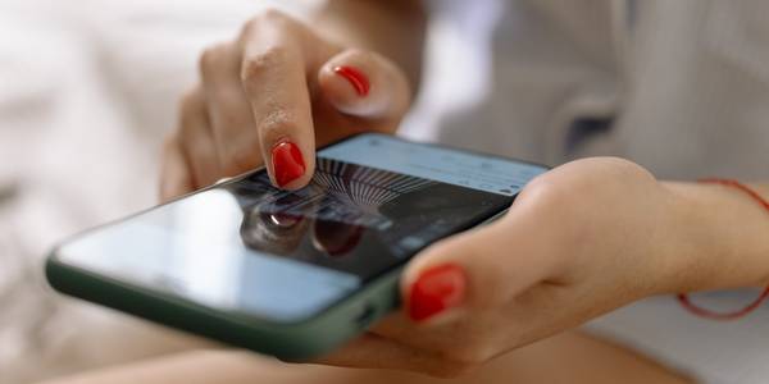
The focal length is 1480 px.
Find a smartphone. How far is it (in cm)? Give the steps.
Location: (289, 245)
Edge pixels: (54, 287), (546, 168)
Size in the image = sqrt((546 - 54)^2 + (287 - 168)^2) = 506 px
Actual size ≈ 14.5 cm
Depth = focal length * actual size / size in the image = 1480 * 14.5 / 506 = 42.4 cm
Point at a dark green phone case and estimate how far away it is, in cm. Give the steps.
Location: (237, 324)
Edge pixels: (49, 282), (387, 312)
Size in the image = sqrt((387 - 49)^2 + (312 - 282)^2) = 339 px
Actual size ≈ 8.9 cm
Depth = focal length * actual size / size in the image = 1480 * 8.9 / 339 = 38.9 cm
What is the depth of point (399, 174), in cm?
49.8
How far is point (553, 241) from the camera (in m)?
0.403
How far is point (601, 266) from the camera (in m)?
0.430
